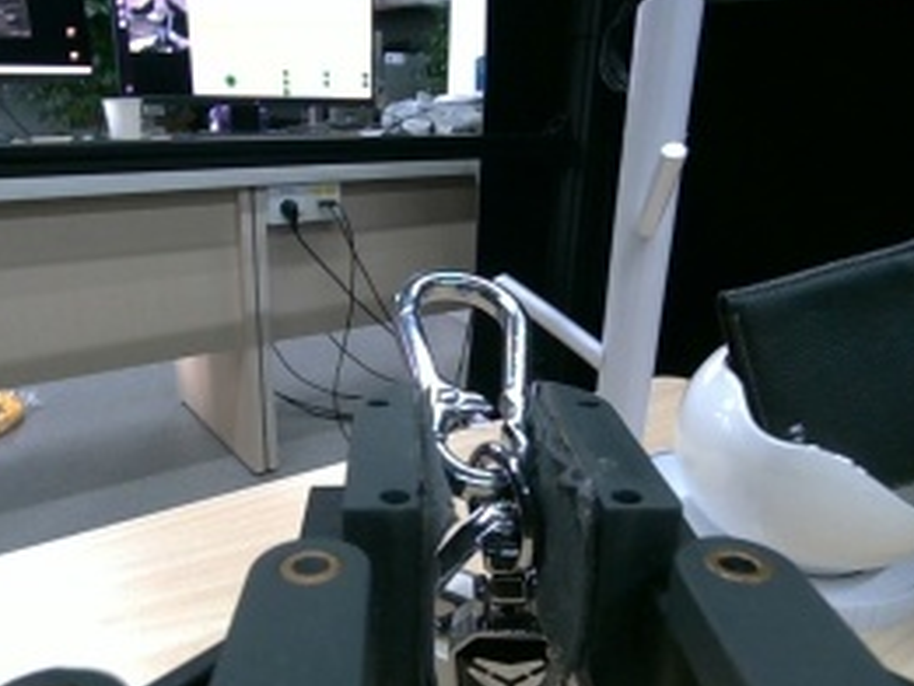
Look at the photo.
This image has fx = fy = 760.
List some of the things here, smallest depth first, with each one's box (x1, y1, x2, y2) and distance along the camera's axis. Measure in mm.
white cup: [102, 98, 144, 140], 1538 mm
white power strip: [266, 182, 340, 224], 1649 mm

